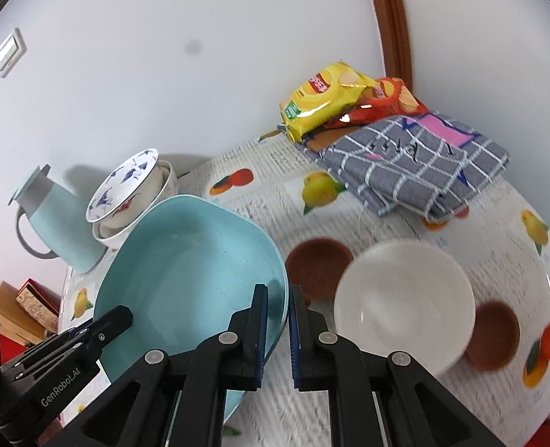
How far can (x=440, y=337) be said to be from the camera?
14.7 cm

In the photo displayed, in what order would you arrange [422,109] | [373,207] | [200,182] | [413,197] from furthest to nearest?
1. [200,182]
2. [422,109]
3. [373,207]
4. [413,197]

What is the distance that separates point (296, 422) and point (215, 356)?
0.174m

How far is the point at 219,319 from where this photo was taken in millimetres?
136

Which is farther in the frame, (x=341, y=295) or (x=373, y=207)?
(x=373, y=207)

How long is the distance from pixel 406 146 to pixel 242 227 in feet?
0.951

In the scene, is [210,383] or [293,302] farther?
[293,302]

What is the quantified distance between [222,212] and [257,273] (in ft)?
0.143

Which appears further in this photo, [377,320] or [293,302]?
[377,320]

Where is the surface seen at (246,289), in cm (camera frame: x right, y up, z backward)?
(-1.7, -3.9, -13.7)

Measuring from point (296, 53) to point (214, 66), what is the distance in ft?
0.579

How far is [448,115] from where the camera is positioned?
0.420 meters

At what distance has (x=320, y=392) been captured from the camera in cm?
17.7

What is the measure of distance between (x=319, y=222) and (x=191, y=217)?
18.4cm

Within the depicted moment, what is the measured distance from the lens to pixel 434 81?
402 mm

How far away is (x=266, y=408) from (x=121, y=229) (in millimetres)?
342

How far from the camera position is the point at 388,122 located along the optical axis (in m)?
0.323

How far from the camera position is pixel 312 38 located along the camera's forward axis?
398 mm

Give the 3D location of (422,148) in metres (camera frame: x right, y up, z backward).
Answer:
(0.220, 0.114, -0.296)

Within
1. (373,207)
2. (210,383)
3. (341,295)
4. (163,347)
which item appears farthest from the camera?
(373,207)

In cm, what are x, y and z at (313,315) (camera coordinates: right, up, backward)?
(1.6, -3.9, -9.4)

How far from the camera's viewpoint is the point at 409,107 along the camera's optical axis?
341 mm

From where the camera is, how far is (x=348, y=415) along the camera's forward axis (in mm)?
42
